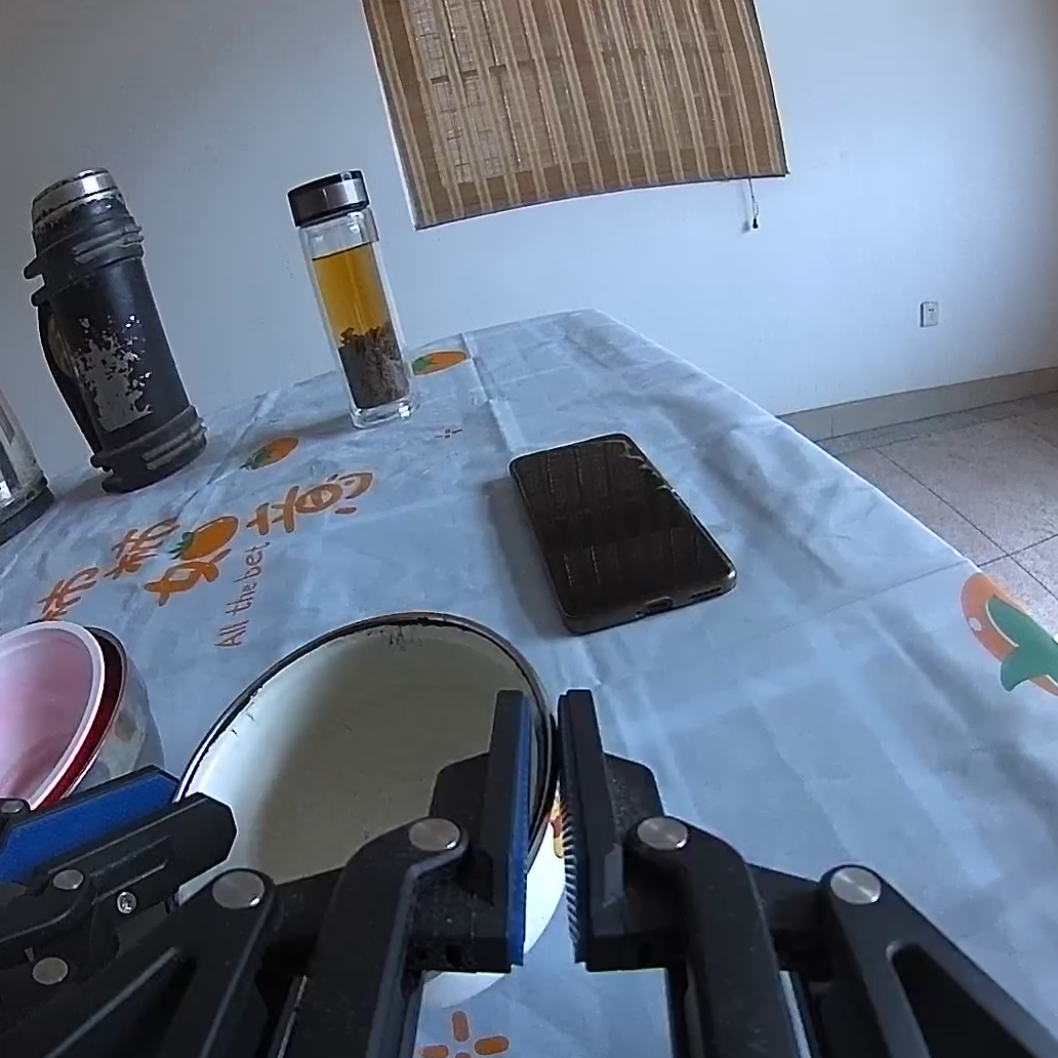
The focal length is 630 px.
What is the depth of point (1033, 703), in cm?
15.9
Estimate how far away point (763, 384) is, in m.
1.983
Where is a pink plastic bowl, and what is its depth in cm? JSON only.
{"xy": [5, 726], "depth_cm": 18.7}
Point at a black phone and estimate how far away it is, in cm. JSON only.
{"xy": [620, 540], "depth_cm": 28.5}
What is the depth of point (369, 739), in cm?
15.8
